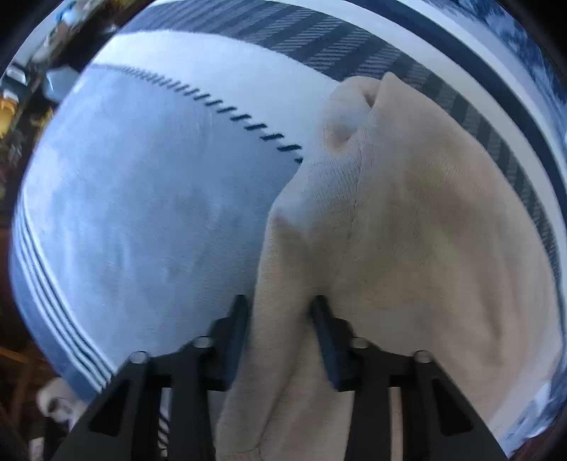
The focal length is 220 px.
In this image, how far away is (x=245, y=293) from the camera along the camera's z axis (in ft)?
0.389

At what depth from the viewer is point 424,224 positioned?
11.4cm

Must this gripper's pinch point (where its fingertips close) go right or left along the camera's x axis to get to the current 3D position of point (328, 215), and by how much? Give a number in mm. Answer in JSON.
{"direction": "right", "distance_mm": 24}

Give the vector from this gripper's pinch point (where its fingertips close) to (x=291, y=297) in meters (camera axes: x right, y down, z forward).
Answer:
(0.005, -0.009, -0.017)

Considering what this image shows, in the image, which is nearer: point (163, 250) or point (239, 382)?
point (239, 382)

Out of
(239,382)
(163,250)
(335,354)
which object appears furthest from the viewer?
(163,250)

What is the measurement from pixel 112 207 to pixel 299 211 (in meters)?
0.136

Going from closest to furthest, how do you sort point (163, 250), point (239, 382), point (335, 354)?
point (335, 354), point (239, 382), point (163, 250)

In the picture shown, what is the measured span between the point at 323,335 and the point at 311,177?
7.9 centimetres

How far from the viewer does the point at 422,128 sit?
111mm

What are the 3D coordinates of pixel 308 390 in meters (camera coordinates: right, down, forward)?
(0.017, 0.089, 0.110)

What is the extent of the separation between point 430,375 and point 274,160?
12.8 centimetres

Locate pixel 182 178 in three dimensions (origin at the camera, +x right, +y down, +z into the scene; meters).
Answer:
(-0.061, -0.041, 0.122)

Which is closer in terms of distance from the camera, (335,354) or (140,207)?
(335,354)

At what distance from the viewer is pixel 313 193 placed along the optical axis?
0.361 feet

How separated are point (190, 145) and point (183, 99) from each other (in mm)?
46

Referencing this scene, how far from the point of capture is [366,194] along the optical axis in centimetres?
11.3

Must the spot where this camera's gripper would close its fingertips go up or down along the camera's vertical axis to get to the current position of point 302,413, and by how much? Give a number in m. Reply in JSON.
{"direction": "down", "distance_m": 0.070}

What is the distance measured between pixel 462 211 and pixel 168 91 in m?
0.237

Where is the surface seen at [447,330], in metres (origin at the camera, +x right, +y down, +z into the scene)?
(0.112, 0.057, 0.105)

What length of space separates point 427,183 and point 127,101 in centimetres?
25.1

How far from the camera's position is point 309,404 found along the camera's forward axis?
0.356ft

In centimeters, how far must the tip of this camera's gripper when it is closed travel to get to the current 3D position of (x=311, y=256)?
3.6

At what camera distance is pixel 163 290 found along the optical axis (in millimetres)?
122

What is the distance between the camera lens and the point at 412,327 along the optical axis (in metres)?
0.109

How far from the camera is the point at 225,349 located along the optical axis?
0.247 ft

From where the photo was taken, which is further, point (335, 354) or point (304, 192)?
point (304, 192)
